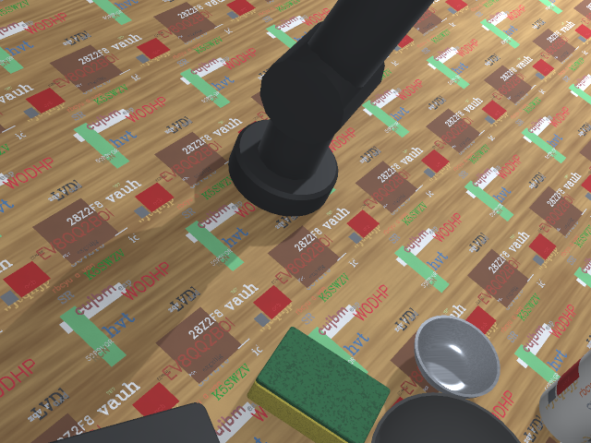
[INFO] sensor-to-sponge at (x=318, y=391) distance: 74.5 cm
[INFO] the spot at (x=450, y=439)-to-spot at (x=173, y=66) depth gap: 21.5 cm
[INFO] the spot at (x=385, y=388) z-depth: 77.0 cm
